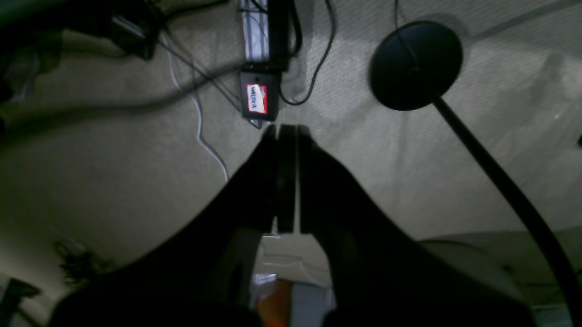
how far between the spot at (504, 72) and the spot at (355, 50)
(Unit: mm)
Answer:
251 mm
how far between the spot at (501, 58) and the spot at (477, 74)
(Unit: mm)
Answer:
38 mm
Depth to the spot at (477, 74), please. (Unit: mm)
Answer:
415 mm
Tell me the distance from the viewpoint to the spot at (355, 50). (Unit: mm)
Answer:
405 mm
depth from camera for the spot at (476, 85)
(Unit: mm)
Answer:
425 mm
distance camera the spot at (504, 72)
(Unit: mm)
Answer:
409 mm
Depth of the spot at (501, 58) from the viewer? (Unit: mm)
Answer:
397 mm
